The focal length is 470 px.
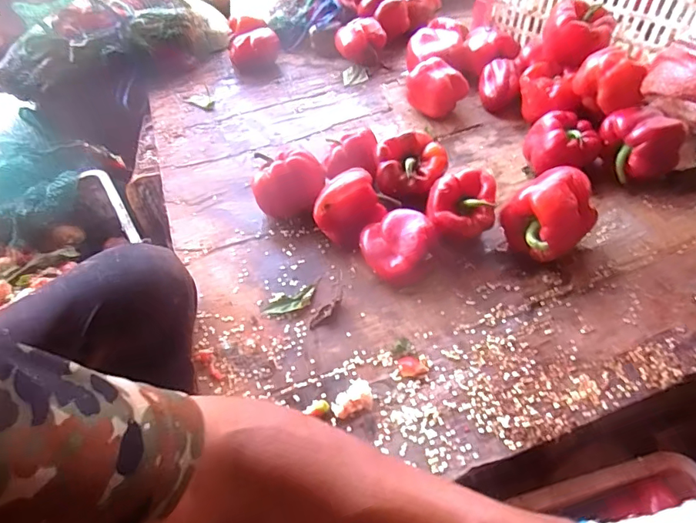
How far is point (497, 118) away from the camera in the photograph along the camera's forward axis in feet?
2.688

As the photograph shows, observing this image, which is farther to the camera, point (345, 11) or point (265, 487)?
point (345, 11)

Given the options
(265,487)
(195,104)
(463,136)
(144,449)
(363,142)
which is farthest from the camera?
(195,104)

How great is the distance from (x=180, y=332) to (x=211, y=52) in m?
0.752

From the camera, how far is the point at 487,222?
0.581 m

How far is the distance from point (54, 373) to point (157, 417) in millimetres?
55

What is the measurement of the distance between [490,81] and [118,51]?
0.724 m

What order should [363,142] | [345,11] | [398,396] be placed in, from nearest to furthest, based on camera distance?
[398,396]
[363,142]
[345,11]

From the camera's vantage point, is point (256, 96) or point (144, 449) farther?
point (256, 96)

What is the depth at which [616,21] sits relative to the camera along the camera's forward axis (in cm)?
75.7

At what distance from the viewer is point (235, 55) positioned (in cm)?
95.8

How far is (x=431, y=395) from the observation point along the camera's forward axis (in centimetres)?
49.5

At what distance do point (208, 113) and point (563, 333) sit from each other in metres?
0.698

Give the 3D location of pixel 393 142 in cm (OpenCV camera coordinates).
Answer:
(6.5, -16.8, 65.8)

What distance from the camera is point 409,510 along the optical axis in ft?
0.927

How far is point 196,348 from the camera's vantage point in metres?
0.539

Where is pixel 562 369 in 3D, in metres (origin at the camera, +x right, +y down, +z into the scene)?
(0.230, 0.115, 0.510)

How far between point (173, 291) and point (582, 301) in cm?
47.0

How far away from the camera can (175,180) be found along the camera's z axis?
73.7 centimetres

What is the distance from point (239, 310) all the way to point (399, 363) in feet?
0.672

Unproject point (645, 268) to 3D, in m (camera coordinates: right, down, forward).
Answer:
(0.373, 0.008, 0.593)

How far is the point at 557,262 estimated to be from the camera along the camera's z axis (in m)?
0.597

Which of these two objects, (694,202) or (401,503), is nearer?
(401,503)
